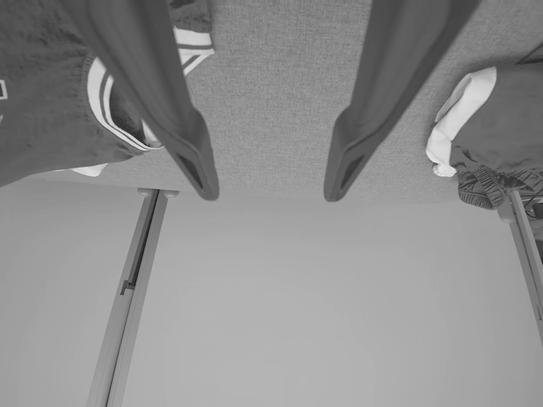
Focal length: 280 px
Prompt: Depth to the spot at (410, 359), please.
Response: 24.6 in.

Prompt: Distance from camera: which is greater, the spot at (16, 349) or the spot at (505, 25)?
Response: The spot at (16, 349).

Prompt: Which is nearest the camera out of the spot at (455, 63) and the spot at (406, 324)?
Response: The spot at (455, 63).

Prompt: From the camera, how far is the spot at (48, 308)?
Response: 23.9 in.

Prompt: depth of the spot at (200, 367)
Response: 23.0 in.

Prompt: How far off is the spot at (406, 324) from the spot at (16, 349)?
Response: 35.1 in.

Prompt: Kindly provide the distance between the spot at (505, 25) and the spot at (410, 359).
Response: 26.2 in.

